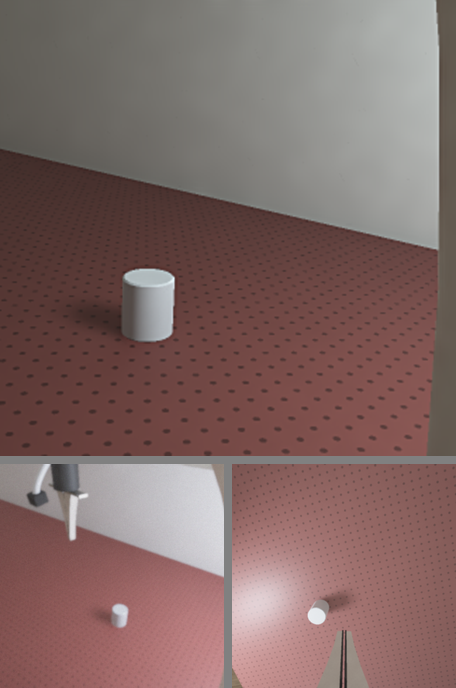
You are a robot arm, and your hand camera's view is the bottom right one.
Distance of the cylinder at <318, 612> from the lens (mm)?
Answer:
~367 millimetres.
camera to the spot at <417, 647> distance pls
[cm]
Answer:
~43.7 centimetres.
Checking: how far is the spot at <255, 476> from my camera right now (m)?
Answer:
~0.352 metres.
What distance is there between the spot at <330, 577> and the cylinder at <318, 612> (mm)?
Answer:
~98 millimetres.
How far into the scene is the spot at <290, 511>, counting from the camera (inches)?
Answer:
~14.4 inches.
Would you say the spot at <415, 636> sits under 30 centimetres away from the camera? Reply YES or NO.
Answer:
NO.
